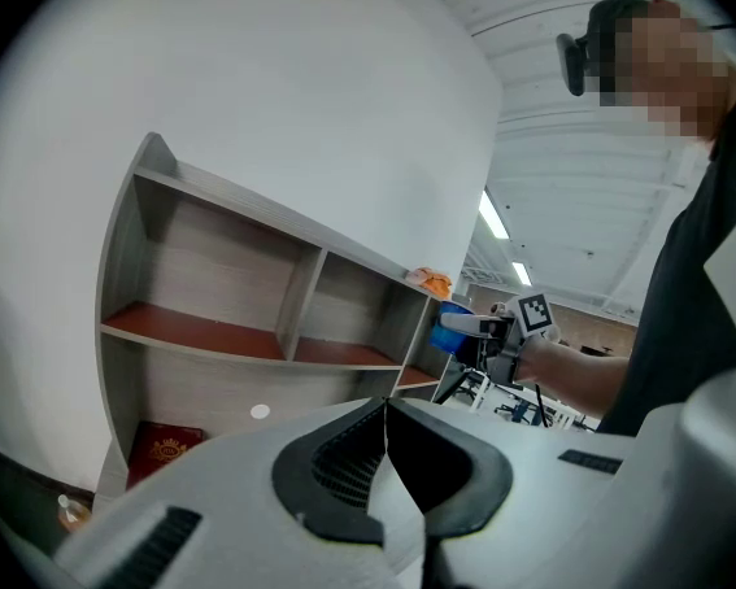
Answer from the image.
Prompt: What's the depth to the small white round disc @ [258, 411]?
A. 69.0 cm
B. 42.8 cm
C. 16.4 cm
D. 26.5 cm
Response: B

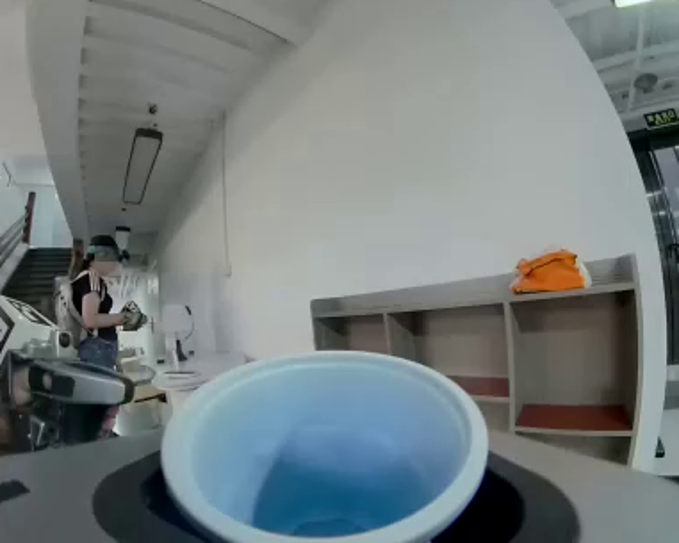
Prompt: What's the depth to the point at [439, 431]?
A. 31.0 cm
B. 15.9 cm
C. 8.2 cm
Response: C

